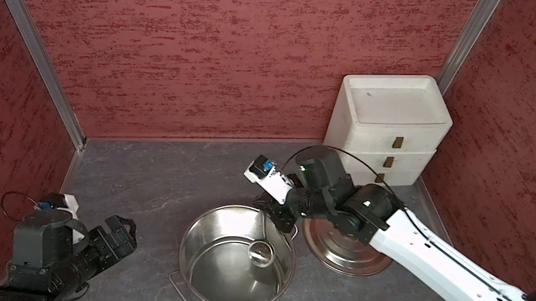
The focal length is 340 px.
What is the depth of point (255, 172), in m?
0.61
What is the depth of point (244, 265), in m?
0.93
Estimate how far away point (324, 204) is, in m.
0.55
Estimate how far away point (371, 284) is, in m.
0.91
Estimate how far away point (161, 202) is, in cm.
106.6
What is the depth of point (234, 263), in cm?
93.8
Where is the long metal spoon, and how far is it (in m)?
(152, 283), 0.905 m
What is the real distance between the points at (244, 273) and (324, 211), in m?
0.45
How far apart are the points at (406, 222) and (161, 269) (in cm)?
64.4
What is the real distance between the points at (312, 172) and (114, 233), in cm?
33.3
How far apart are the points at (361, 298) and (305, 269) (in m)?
0.15
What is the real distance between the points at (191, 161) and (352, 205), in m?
0.74
